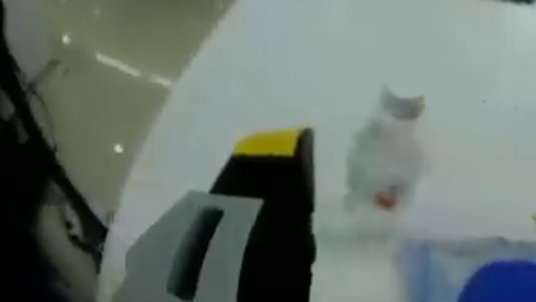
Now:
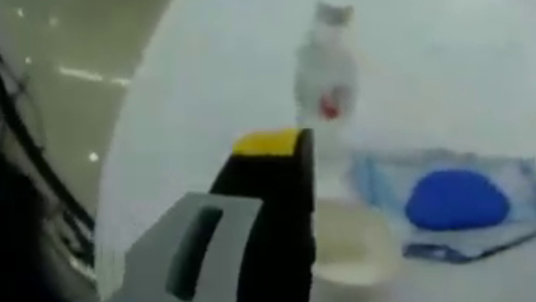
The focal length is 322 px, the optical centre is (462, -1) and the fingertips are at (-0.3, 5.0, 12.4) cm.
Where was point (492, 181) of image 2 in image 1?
out of view
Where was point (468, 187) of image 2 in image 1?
[526, 278]
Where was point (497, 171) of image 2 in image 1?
out of view
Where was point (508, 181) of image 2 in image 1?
out of view
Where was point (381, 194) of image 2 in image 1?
[434, 283]
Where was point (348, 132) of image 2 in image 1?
[404, 218]
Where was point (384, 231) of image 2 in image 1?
out of view
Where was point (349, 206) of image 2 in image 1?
out of view
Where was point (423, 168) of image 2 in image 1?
[481, 258]
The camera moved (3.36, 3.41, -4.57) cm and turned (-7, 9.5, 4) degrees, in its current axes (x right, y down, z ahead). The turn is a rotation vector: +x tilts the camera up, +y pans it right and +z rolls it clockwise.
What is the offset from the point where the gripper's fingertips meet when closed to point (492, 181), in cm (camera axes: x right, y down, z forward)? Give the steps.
Same point in image 1: out of view, so can't triangulate
Depth ≈ 31.1 cm
Right of the camera ≈ 3.4 cm
Down from the camera ≈ 20.1 cm
Offset = (right, down, depth) − fingertips = (3.4, 20.1, 31.1) − (-0.3, 5.0, 12.4) = (3.7, 15.1, 18.7) cm
Is that point where the fingertips would close? no
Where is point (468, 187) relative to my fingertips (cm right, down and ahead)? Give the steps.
Same point in image 1: (526, 278)
Lens distortion: too large to triangulate
Depth ≈ 29.3 cm
Right of the camera ≈ 0.7 cm
Down from the camera ≈ 19.6 cm
Offset = (right, down, depth) − fingertips = (0.7, 19.6, 29.3) − (-0.3, 5.0, 12.4) = (1.0, 14.6, 16.9) cm
Is that point where the fingertips would close? no
